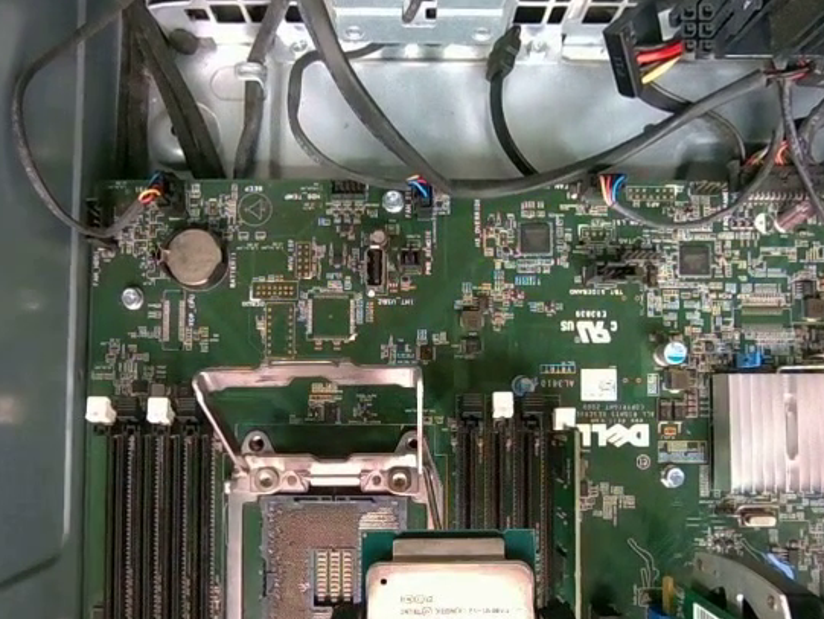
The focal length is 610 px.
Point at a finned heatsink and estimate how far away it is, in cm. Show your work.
Pixel: (783, 430)
Edges: (783, 375), (785, 492)
Size in the image = √((785 - 783)² + (492 - 375)²) = 117 px
Real size ≈ 4.0 cm
Depth = focal length · real size / size in the image = 610 · 4.0 / 117 = 20.9 cm
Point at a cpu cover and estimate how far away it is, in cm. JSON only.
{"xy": [316, 372], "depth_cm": 21.4}
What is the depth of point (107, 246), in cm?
21.6
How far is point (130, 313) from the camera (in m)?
0.218
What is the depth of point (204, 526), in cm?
21.2
